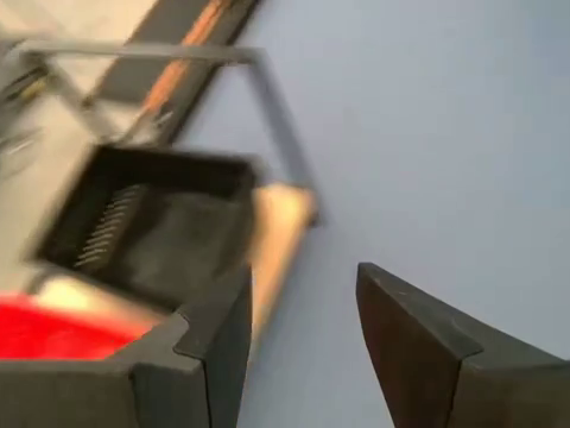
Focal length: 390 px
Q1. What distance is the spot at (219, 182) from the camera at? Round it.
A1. About 28 centimeters.

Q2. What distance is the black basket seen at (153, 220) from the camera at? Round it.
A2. About 32 centimeters.

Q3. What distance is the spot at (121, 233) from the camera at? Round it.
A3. About 31 centimeters.

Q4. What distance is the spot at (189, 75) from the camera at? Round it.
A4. About 48 centimeters.

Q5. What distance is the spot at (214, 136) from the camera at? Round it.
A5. About 43 centimeters.

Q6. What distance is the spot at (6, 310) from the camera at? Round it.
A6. About 26 centimeters.

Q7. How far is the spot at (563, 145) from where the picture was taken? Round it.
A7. About 31 centimeters.

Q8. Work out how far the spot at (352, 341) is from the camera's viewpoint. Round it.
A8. About 29 centimeters.

